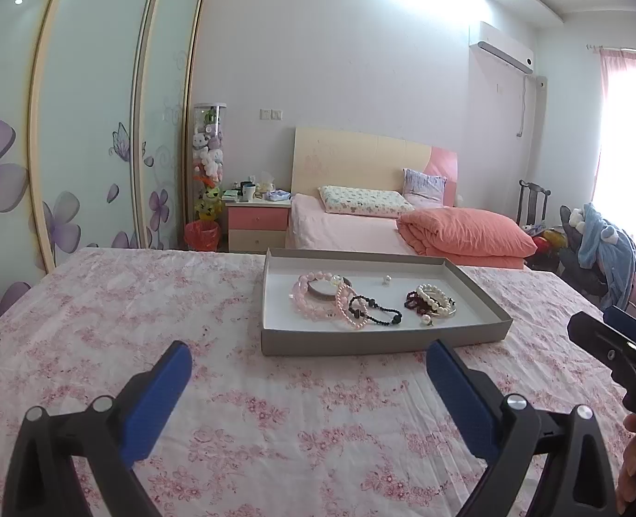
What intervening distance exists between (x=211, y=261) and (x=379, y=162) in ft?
6.887

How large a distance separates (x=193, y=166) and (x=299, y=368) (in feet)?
6.829

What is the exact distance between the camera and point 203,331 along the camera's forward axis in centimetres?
30.1

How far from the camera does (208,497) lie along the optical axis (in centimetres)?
13.4

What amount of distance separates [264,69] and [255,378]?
2.345m

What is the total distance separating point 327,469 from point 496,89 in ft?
10.858

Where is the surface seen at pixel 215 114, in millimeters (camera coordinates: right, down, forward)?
(-757, -1078, 1837)

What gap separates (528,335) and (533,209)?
2647 mm

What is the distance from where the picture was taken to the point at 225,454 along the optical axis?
0.171 metres

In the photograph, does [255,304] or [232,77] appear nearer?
[255,304]

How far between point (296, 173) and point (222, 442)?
2.194 m

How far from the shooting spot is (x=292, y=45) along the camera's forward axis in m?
1.839

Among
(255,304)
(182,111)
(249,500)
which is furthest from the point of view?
(182,111)

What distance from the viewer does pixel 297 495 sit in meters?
0.148

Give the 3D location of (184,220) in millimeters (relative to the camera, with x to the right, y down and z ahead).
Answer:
(-1148, -335, 2269)

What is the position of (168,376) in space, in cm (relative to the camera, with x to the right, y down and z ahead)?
(-5.1, 4.0, 8.2)

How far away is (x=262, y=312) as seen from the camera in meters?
0.303

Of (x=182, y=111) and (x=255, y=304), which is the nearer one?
(x=255, y=304)

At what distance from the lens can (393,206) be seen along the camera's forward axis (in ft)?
6.475

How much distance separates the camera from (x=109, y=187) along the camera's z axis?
3.462 ft

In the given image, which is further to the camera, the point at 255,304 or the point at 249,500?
the point at 255,304

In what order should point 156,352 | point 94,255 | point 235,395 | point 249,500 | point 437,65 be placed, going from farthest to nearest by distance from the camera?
point 437,65
point 94,255
point 156,352
point 235,395
point 249,500

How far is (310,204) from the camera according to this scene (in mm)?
2075
